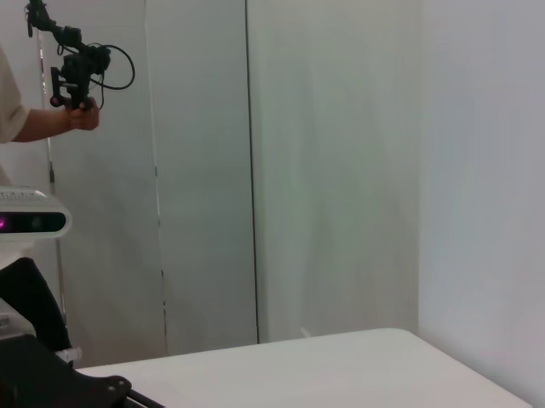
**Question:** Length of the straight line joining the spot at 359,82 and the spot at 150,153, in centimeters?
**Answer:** roughly 124.1 centimeters

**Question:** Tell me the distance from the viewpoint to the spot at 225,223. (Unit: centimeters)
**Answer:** roughly 219.9 centimeters

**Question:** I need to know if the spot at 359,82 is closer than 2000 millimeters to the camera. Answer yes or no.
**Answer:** yes

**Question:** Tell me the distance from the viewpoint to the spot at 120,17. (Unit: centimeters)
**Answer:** roughly 208.2 centimeters

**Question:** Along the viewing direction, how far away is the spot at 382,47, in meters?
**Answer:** roughly 1.002 meters

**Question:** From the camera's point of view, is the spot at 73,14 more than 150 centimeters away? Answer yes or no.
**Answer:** yes

